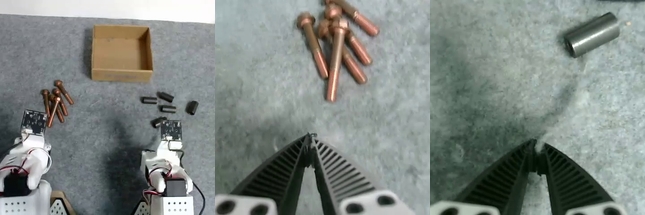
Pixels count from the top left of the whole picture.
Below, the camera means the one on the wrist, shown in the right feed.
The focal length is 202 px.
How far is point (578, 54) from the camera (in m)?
0.13
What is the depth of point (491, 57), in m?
0.14
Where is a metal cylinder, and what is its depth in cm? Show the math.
Position in the image: (592, 34)
Opposite edges: (587, 23), (598, 46)
Span in pixels = √((598 - 587)² + (46 - 23)²) = 25 px
Physical span ≈ 1.7 cm
Depth = focal length · physical span / span in pixels = 202 · 1.7 / 25 = 13.7 cm
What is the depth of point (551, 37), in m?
0.14
